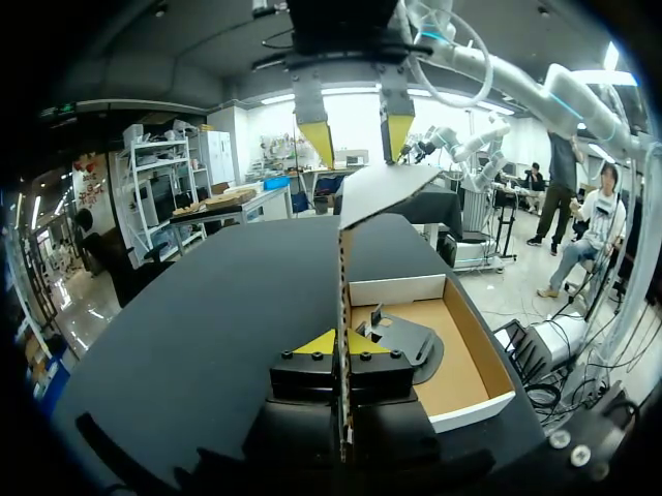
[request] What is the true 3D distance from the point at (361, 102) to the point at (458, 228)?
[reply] 403.0 cm.
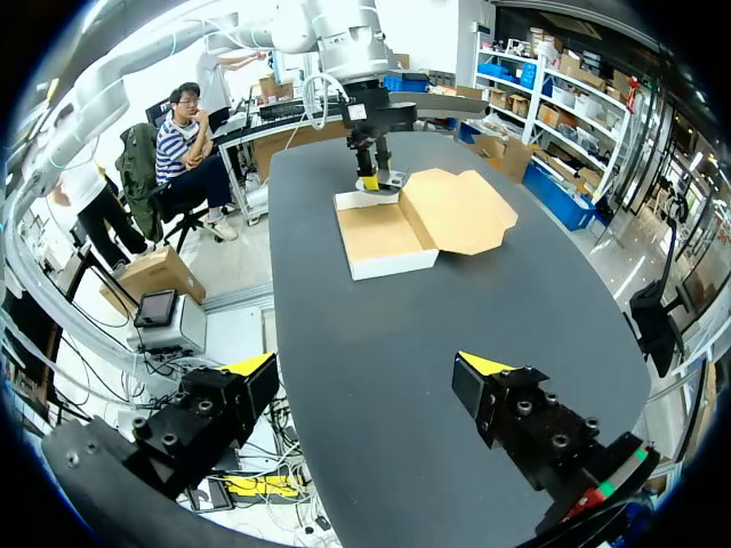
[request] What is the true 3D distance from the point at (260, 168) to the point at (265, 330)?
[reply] 114.5 cm.
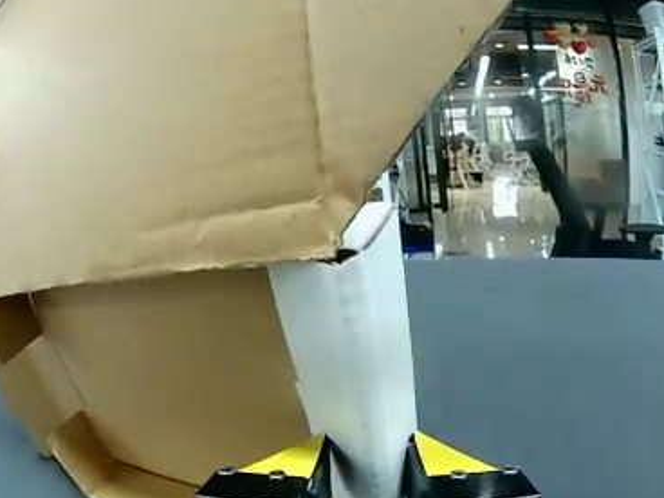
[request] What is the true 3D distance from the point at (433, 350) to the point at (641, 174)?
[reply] 304.5 cm.
